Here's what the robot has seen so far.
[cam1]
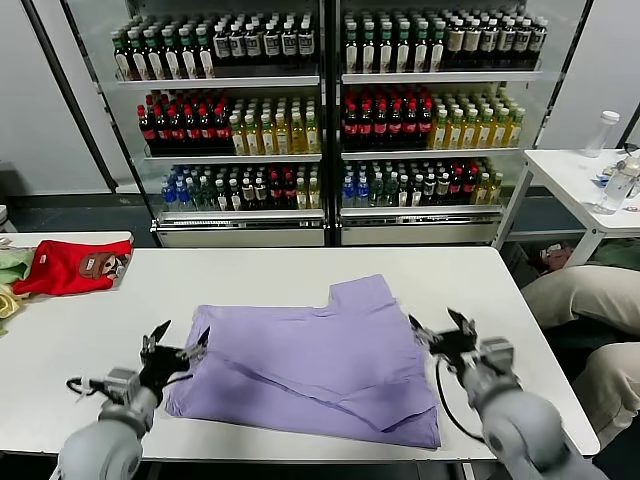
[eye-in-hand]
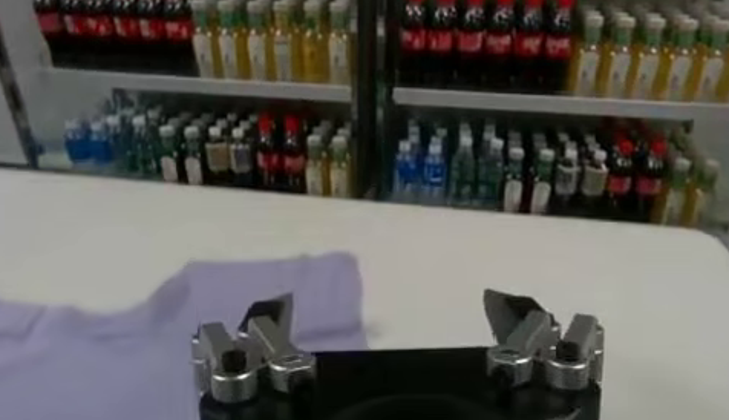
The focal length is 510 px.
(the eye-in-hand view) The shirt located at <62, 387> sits 35.1 cm from the camera.
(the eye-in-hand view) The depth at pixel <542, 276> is 45.2 cm.
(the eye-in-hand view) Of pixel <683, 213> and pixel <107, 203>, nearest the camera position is pixel <107, 203>.
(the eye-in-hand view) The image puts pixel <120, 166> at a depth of 153.8 cm.
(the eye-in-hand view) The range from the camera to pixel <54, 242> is 51.3 cm.
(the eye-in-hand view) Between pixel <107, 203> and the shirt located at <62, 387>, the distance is 27.9 cm.
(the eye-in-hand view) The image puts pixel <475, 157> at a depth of 138.4 cm.
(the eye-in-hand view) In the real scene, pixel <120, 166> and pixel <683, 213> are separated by 159.3 cm, point to point.
